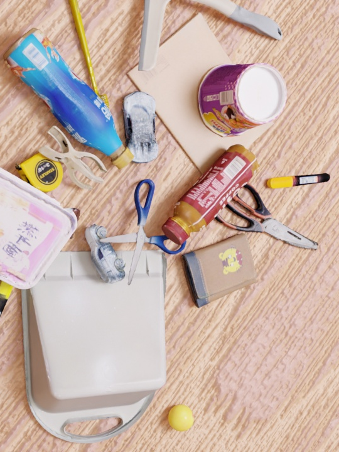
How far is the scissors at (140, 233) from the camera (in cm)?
83.9
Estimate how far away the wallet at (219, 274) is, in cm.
91.0
